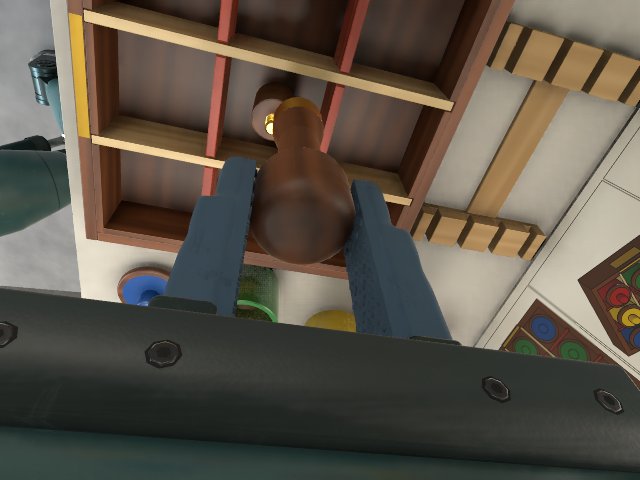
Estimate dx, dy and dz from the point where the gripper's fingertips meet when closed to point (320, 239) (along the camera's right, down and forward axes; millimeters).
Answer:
(7, 17, -19)

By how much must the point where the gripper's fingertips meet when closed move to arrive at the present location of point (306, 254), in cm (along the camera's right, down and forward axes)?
(0.3, 2.1, -1.6)

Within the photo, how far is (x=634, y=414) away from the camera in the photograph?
0.069 metres

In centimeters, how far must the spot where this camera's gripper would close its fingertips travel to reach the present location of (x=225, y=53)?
9.9

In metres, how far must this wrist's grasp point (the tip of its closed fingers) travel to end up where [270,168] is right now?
0.021

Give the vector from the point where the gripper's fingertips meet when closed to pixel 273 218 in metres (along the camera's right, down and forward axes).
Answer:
(-0.007, 0.010, -0.025)

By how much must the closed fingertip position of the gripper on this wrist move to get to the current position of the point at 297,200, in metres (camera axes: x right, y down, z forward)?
(0.000, 0.005, -0.028)

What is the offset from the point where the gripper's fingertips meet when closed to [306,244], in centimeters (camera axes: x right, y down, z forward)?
(0.3, 1.8, -1.8)

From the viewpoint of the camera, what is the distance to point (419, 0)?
0.742 ft

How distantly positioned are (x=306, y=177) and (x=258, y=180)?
0.065 ft

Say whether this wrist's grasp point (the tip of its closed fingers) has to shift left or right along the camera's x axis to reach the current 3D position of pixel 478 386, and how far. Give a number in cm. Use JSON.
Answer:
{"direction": "right", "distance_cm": 3.2}

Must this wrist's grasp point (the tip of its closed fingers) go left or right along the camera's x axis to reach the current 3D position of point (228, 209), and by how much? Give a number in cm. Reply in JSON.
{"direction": "left", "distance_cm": 1.7}

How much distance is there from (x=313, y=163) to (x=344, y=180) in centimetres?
1.2

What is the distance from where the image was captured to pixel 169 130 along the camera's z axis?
0.829 ft

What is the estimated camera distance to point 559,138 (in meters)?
0.287

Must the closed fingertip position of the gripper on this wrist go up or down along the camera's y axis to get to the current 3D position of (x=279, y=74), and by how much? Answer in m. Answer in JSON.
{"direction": "up", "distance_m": 0.079}

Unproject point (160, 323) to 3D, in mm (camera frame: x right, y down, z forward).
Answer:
(-23, 12, 62)

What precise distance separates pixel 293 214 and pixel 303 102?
89 millimetres

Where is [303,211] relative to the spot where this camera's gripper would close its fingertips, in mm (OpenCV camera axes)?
(2, 8, -26)

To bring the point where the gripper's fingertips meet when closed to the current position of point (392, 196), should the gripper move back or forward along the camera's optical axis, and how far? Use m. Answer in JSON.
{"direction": "forward", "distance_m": 0.106}
